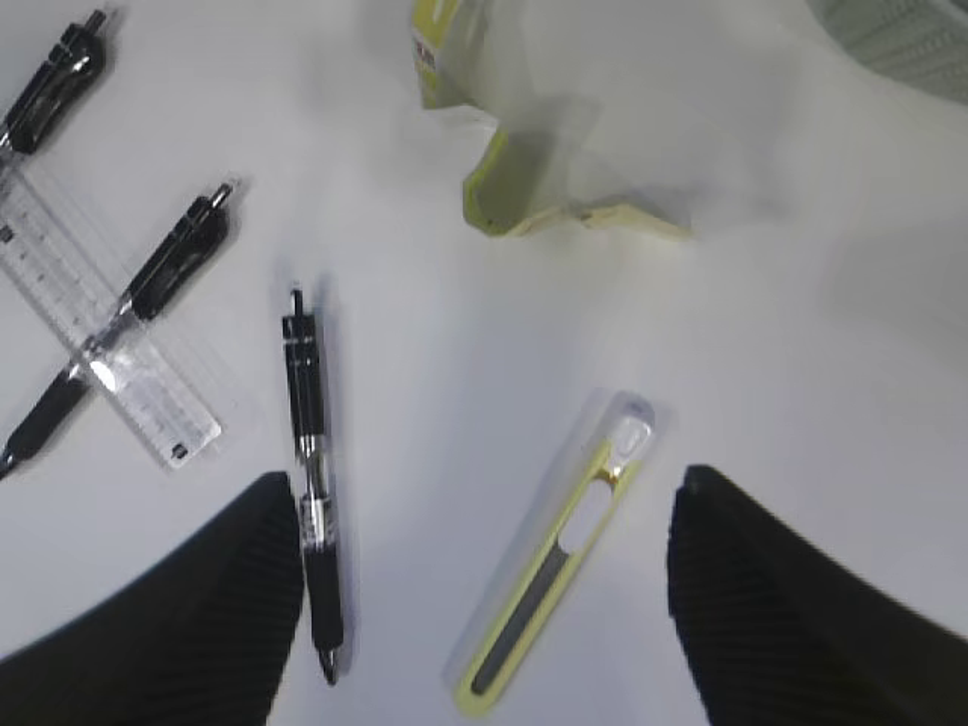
1. A tight bounding box around the slim yellow-green plastic utility knife near (623, 439) must grow to also include the pen near (304, 366). Which side edge has to be pushed outward, the right or left one?
1: left
2: right
1
2. Working right-to-left across the frame, which of the slim yellow-green plastic utility knife near (623, 439) and the pen near (304, 366) gets handled last, the slim yellow-green plastic utility knife near (623, 439) or the pen near (304, 366)?
1: the pen
2: the slim yellow-green plastic utility knife
1
